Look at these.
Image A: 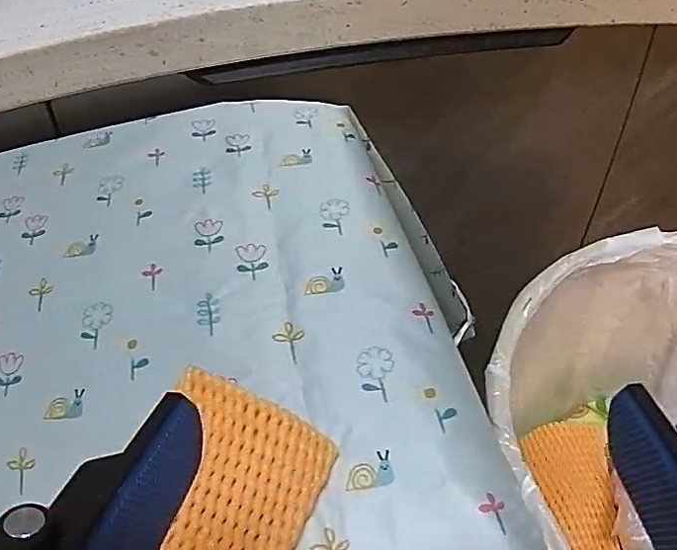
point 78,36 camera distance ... 342 millimeters
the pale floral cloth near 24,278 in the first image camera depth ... 299 millimeters
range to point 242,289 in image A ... 290 millimeters
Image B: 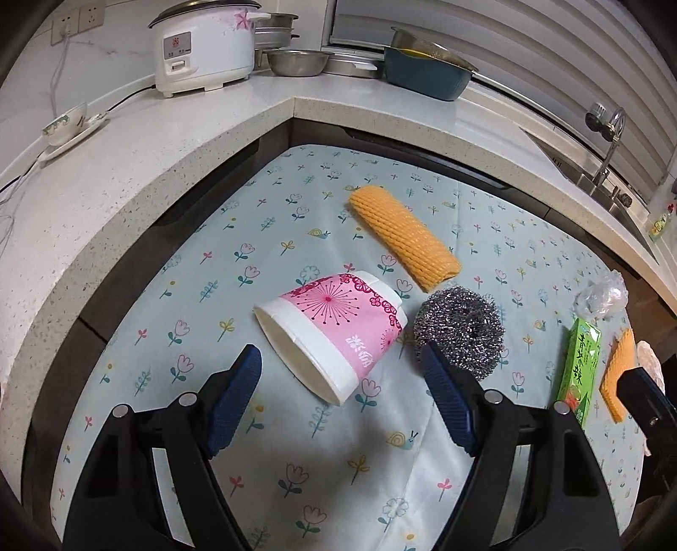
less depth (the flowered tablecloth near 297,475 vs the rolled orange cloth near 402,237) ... the flowered tablecloth
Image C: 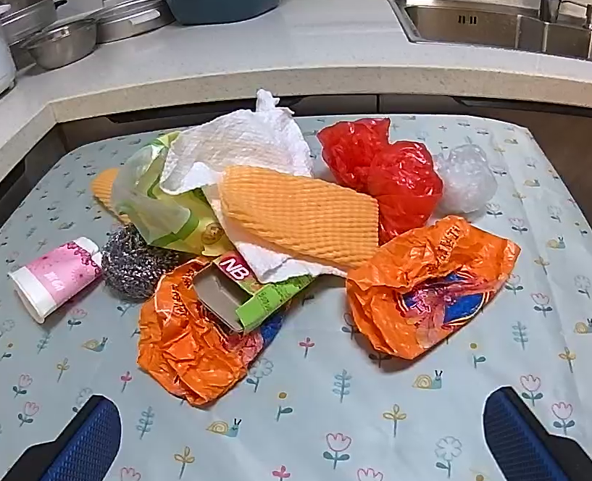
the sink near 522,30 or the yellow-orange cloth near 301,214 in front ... the yellow-orange cloth
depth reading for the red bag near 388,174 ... 358 millimeters
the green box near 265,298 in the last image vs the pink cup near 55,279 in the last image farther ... the pink cup
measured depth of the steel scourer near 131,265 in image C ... 344 millimeters
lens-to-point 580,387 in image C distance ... 249 millimeters
